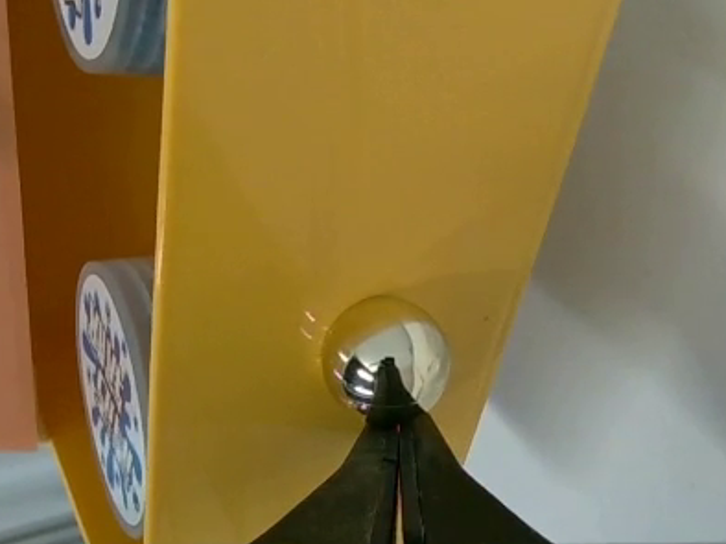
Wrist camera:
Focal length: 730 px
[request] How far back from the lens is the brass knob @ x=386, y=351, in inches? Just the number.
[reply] 5.0
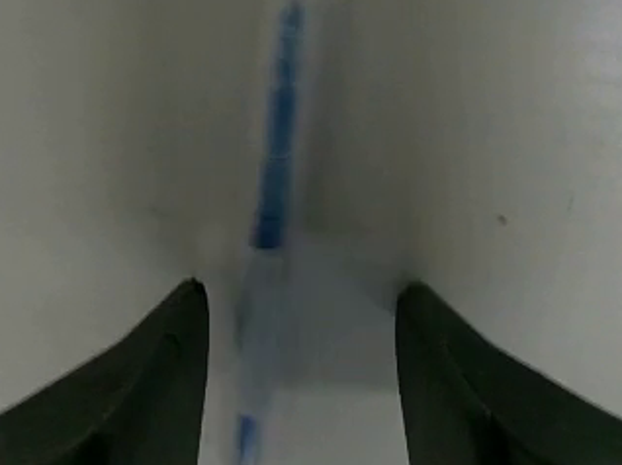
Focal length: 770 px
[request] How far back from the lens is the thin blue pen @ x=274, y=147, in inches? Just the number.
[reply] 5.2
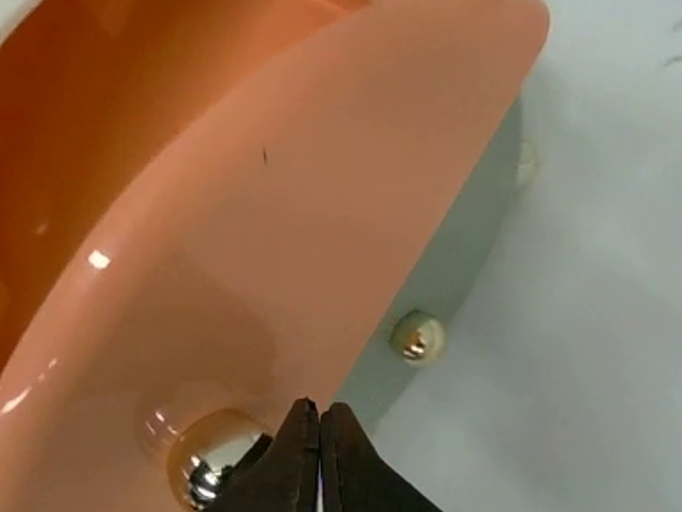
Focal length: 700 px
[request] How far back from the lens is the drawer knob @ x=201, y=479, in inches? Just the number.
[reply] 5.1
